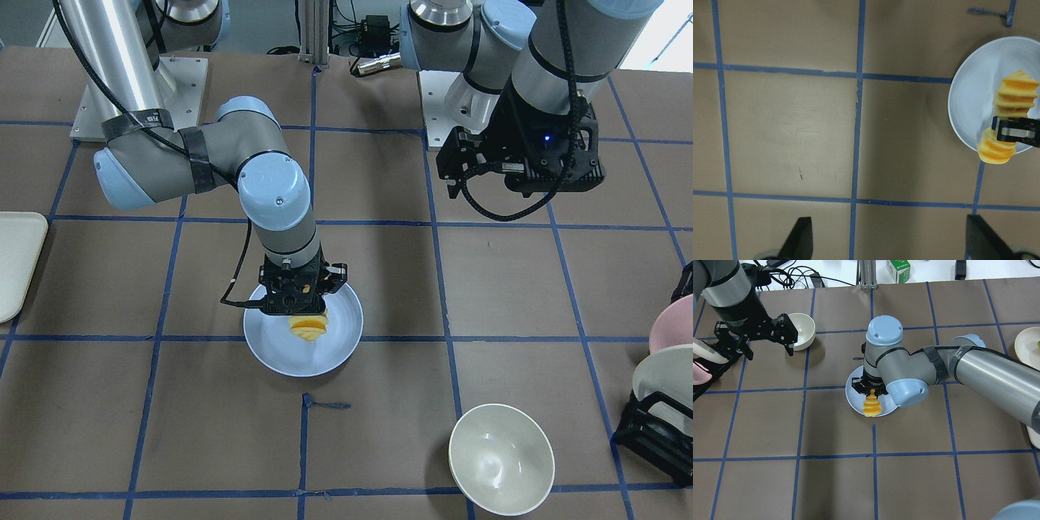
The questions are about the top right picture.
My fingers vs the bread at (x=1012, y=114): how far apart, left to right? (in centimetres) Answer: right 20.5 cm
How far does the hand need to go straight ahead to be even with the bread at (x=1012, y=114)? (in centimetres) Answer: 22.9 cm
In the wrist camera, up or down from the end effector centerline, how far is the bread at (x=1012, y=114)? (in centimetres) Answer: up 5.8 cm
